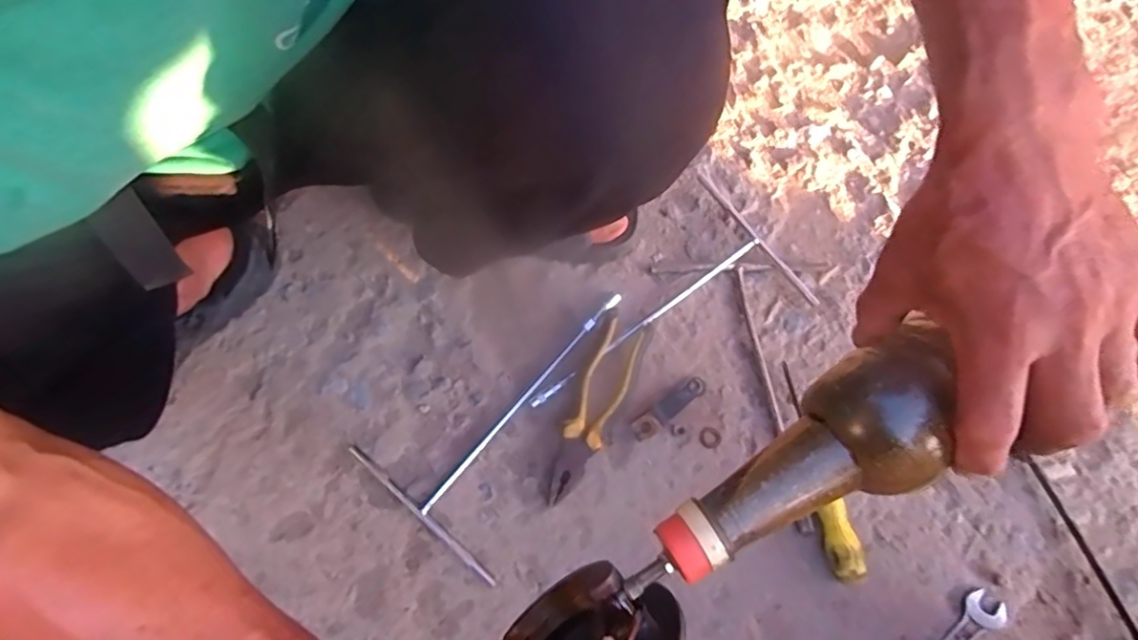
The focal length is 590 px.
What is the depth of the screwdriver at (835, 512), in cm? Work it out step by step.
Edges: (734, 273), (855, 582)
Physical size across the line of sight: about 31.8 cm
Size in the image = sqrt((855 - 734)^2 + (582 - 273)^2) = 332 px
Distance from the camera = focal length * physical size / size in the image = 590 * 31.8 / 332 = 56.5 cm
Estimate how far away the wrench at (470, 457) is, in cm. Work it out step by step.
Edges: (349, 452), (621, 297)
Physical size across the line of sight: about 30.7 cm
Size in the image = sqrt((621 - 349)^2 + (452 - 297)^2) = 313 px
Distance from the camera = focal length * physical size / size in the image = 590 * 30.7 / 313 = 57.9 cm
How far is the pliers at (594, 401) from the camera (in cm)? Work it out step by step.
Edges: (632, 330), (554, 505)
Physical size across the line of sight: about 18.5 cm
Size in the image = sqrt((632 - 554)^2 + (505 - 330)^2) = 192 px
Distance from the camera = focal length * physical size / size in the image = 590 * 18.5 / 192 = 56.8 cm
